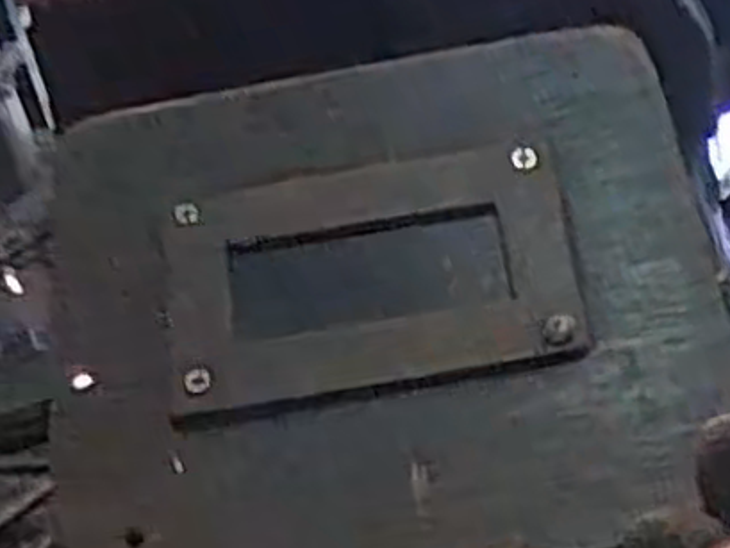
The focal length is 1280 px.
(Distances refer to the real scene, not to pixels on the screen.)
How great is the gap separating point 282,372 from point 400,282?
1.89 inches

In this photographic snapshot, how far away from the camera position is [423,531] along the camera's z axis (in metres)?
0.387

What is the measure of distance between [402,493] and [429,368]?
4.1 centimetres

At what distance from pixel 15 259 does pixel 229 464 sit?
0.238 metres

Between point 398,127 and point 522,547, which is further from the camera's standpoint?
point 398,127

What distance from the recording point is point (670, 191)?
0.426 meters

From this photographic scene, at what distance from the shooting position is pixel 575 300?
40.9cm

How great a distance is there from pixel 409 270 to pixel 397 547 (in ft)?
0.297

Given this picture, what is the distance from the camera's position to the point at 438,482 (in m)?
0.392

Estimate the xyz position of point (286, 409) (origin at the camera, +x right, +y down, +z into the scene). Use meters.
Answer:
(-0.025, 0.043, 0.409)

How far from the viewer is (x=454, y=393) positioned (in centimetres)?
40.3

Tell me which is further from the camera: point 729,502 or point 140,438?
point 140,438

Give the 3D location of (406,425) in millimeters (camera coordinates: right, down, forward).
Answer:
(13, 47, 402)

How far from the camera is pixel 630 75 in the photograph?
0.447 m

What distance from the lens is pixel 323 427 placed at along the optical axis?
0.406 m

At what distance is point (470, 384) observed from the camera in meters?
0.403

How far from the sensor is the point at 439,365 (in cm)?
40.6

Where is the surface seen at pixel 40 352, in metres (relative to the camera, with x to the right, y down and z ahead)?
(-0.123, 0.030, 0.499)

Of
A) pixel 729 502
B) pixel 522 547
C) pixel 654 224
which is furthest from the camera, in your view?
pixel 654 224

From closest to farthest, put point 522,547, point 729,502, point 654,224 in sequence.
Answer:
point 729,502 → point 522,547 → point 654,224

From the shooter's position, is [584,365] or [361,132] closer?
[584,365]

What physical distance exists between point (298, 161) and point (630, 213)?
4.53 inches

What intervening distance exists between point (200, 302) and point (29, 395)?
10.4cm
